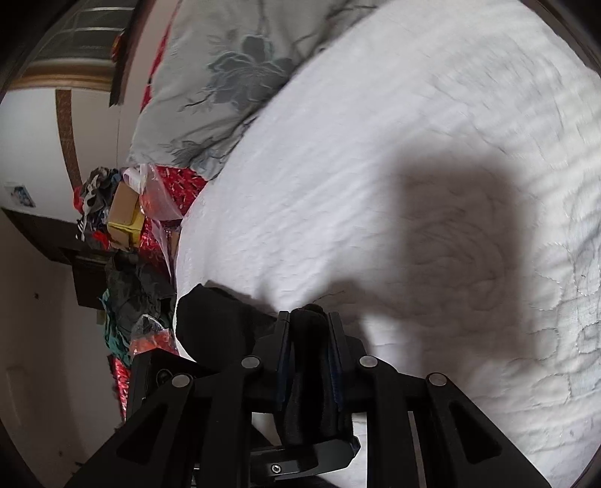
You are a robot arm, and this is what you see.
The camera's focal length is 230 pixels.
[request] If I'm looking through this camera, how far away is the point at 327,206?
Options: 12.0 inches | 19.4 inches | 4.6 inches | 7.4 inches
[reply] 7.4 inches
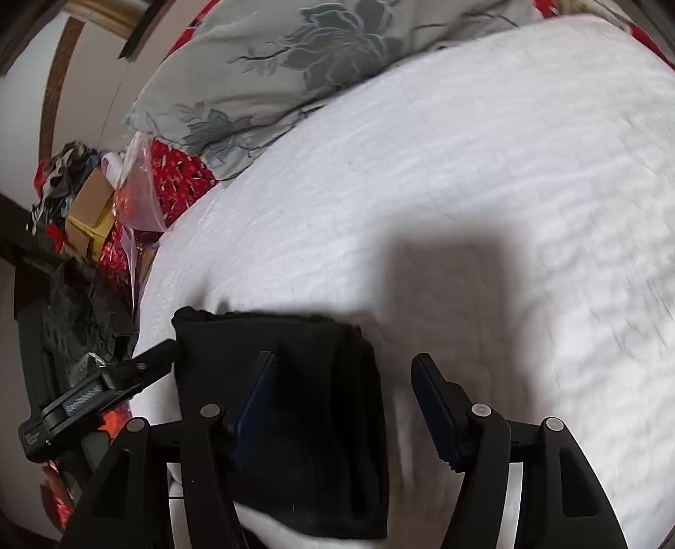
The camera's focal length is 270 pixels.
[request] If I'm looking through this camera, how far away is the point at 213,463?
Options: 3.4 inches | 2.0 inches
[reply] 2.0 inches
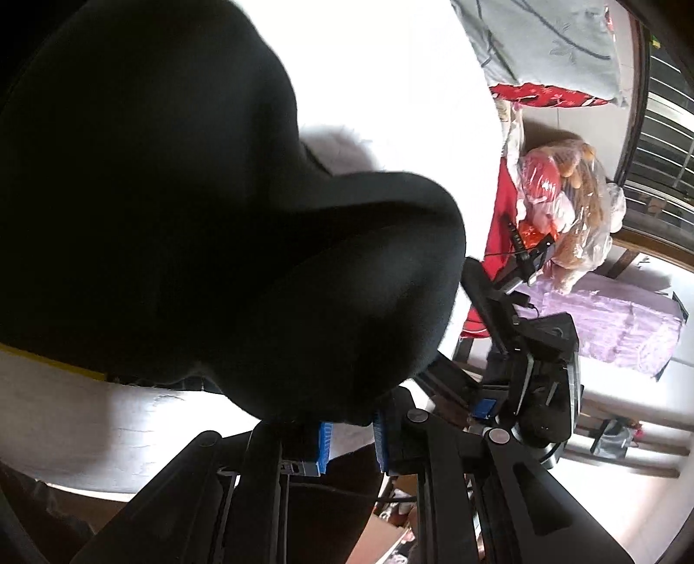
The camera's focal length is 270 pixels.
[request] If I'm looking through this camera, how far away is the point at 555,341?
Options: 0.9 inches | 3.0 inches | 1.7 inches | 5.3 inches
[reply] 5.3 inches
